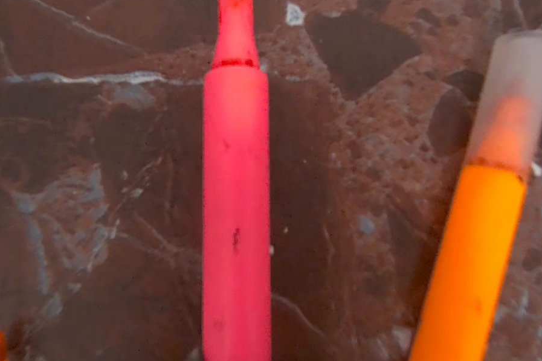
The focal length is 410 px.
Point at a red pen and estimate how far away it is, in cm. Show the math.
Position in the image: (235, 277)
Edge pixels: (203, 242), (270, 241)
Size in pixels = √((270 − 203)² + (242 − 241)²) = 67 px
Actual size ≈ 1.4 cm
Depth = focal length × actual size / size in pixels = 410 × 1.4 / 67 = 8.6 cm
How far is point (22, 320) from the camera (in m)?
0.107
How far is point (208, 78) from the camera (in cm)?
8.9
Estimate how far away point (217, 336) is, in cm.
8.5
